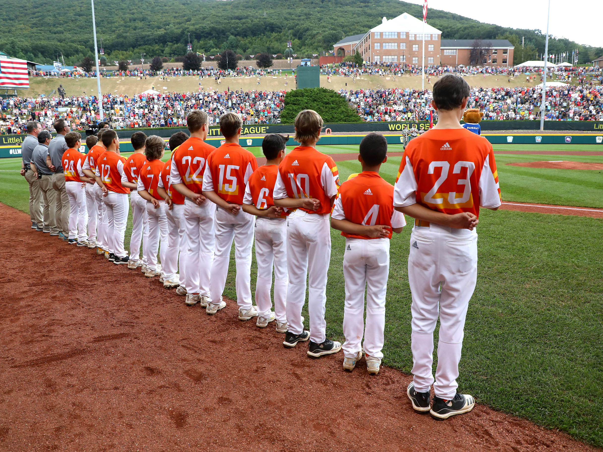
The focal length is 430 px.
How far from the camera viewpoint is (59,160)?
353 inches

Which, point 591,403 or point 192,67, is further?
point 192,67

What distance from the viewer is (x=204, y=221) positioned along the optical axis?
529cm

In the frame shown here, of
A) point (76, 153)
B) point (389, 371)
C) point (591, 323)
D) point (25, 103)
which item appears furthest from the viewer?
point (25, 103)

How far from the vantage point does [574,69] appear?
212 feet

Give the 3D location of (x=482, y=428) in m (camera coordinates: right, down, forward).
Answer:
(1.30, 1.46, 3.08)

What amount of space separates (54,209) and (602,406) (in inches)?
397

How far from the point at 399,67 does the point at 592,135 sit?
45407mm

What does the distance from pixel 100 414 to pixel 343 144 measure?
3014cm

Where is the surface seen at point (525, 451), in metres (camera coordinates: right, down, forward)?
(1.49, 1.50, 2.84)

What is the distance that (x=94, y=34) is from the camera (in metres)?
28.3

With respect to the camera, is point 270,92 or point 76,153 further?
point 270,92

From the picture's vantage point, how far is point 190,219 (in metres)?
5.34

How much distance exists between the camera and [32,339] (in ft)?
15.3

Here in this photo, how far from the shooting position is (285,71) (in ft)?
233

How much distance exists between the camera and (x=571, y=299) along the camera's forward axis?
5.29 m

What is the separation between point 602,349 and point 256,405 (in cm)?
333

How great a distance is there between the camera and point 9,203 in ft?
43.4

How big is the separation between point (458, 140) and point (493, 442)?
207cm

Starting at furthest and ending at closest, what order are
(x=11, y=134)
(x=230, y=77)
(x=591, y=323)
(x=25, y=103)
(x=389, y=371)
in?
(x=230, y=77) → (x=25, y=103) → (x=11, y=134) → (x=591, y=323) → (x=389, y=371)

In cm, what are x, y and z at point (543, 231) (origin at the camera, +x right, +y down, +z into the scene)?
(477, 10, 842)

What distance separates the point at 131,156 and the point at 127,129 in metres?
30.8

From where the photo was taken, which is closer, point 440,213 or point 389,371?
point 440,213
